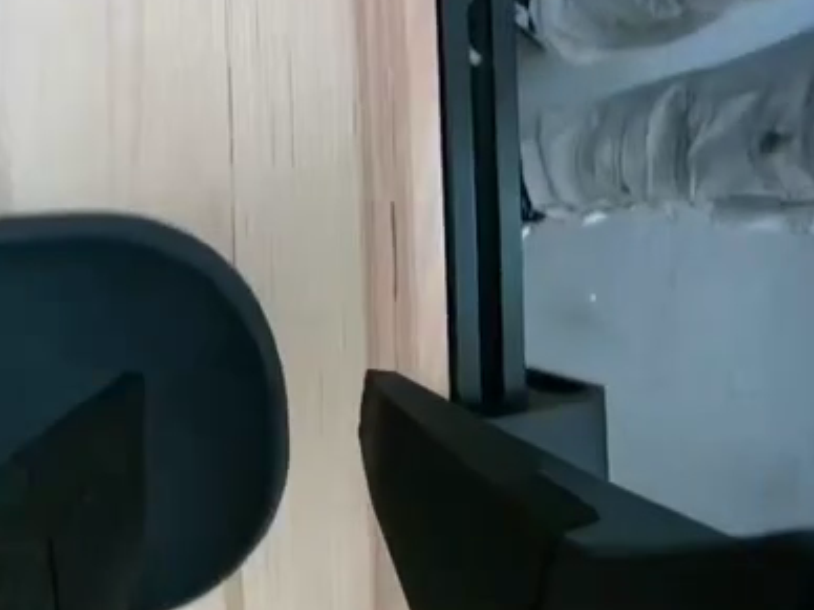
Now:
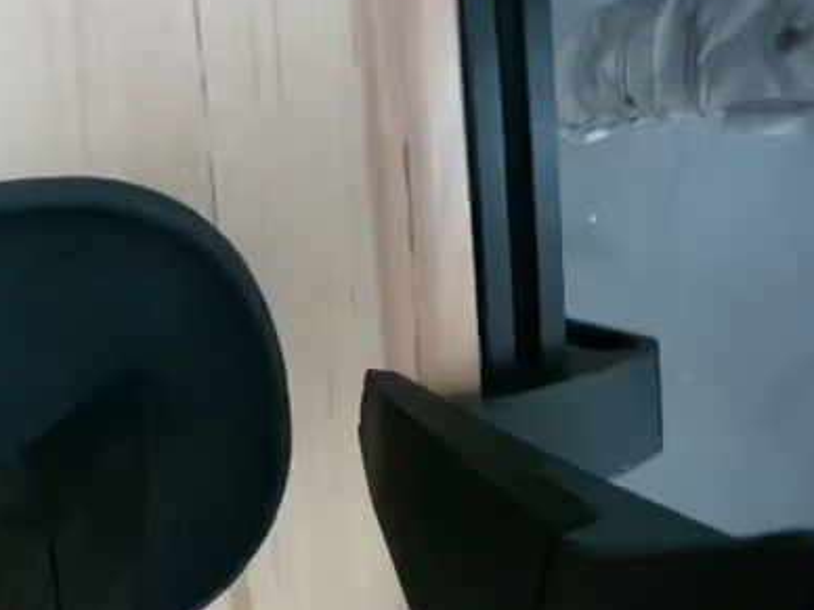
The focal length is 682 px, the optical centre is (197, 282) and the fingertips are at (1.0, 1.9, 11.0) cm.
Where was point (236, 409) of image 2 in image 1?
[242, 416]
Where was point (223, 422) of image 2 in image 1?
[232, 426]
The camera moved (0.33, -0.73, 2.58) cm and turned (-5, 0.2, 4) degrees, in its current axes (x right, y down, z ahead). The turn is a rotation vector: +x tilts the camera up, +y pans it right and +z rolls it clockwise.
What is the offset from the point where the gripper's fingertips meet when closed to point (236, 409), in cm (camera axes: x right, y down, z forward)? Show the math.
In image 1: (242, 416)
Lens distortion: small
Corrected for the turn = (242, 416) rotated by (5, -0.2, -4) degrees = (246, 352)
Disparity in y = 352 - 409 = -57 px
Pixels from centre = 352 - 282 = 70 px
Depth = (focal length * move down - pixels from centre * move ahead) / disparity = (682 * (-0.73) - 70 * 2.58) / (-57) = (-497.86 - 180.6) / (-57) = -678.46 / (-57) = 11.9 cm
Right of the camera = (x - centre x) * depth / focal length = (236 - 197) * 11.9 / 682 = 0.7 cm
Down from the camera = (y - centre y) * depth / focal length = (409 - 282) * 11.9 / 682 = 2.2 cm
Offset = (right, down, depth) - fingertips = (0.7, 2.2, 11.9) - (1.0, 1.9, 11.0) = (-0.3, 0.3, 0.9) cm
Between the fingers? maybe
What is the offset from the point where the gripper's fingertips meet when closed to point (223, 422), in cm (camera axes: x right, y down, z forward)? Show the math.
In image 1: (232, 426)
Lens distortion: small
Corrected for the turn = (232, 426) rotated by (5, -0.2, -4) degrees = (237, 362)
Disparity in y = 362 - 422 = -60 px
Pixels from centre = 362 - 282 = 80 px
Depth = (focal length * move down - pixels from centre * move ahead) / disparity = (682 * (-0.73) - 80 * 2.58) / (-60) = (-497.86 - 206.4) / (-60) = -704.26 / (-60) = 11.7 cm
Right of the camera = (x - centre x) * depth / focal length = (223 - 197) * 11.7 / 682 = 0.4 cm
Down from the camera = (y - centre y) * depth / focal length = (422 - 282) * 11.7 / 682 = 2.4 cm
Offset = (right, down, depth) - fingertips = (0.4, 2.4, 11.7) - (1.0, 1.9, 11.0) = (-0.6, 0.5, 0.7) cm
Between the fingers? maybe
